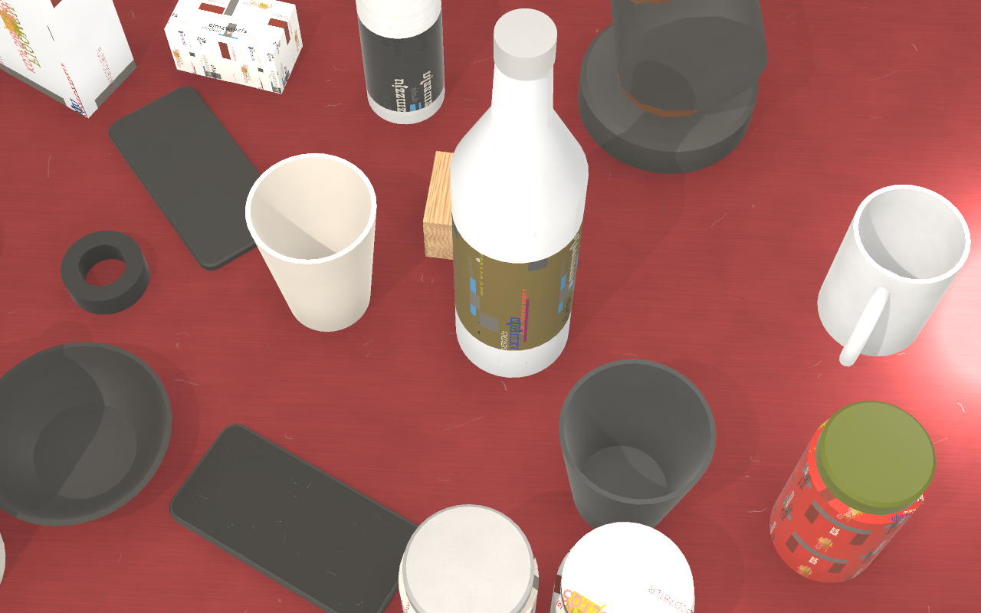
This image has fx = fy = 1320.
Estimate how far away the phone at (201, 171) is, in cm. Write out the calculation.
Real size ≈ 7.1 cm
Edges: (157, 204), (238, 146)
Size in pixels = √((238 − 157)² + (204 − 146)²) = 100 px
Distance from the camera = focal length × real size / size in pixels = 1320 × 7.1 / 100 = 93.7 cm
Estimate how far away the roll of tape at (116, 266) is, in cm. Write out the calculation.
Real size ≈ 5.4 cm
Edges: (68, 291), (143, 253)
Size in pixels = √((143 − 68)² + (291 − 253)²) = 84 px
Distance from the camera = focal length × real size / size in pixels = 1320 × 5.4 / 84 = 84.9 cm
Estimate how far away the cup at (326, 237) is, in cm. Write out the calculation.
Real size ≈ 7.4 cm
Edges: (268, 268), (375, 211)
Size in pixels = √((375 − 268)² + (268 − 211)²) = 121 px
Distance from the camera = focal length × real size / size in pixels = 1320 × 7.4 / 121 = 80.7 cm
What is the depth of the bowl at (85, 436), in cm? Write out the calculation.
Real size ≈ 11.5 cm
Edges: (85, 342), (85, 521)
Size in pixels = 521 − 342 = 179 px
Distance from the camera = focal length × real size / size in pixels = 1320 × 11.5 / 179 = 84.8 cm
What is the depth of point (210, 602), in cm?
80.0
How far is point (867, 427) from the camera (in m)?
0.711
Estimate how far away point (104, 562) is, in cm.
81.1
